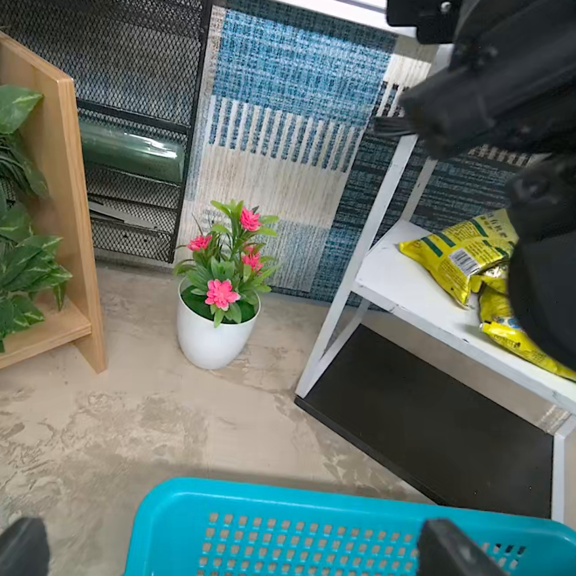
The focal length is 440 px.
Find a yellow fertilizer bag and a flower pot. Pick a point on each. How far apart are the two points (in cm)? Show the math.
Yellow fertilizer bag: pixel (470, 247), depth ≈ 43.5 cm
Flower pot: pixel (212, 346), depth ≈ 51.0 cm
Gap in the image plane ≈ 27.8 cm
Depth gap = 51.0 − 43.5 = 7.5 cm
Straight-line distance = √(gap in the image plane² + depth gap²) = √(27.8² + 7.5²) = 28.8 cm
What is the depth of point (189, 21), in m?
0.510
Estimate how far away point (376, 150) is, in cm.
61.1
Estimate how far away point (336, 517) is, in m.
0.306
